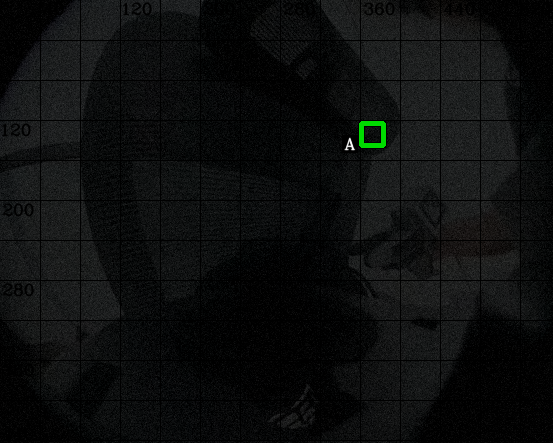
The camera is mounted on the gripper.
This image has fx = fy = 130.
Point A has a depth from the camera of 0.212 m.
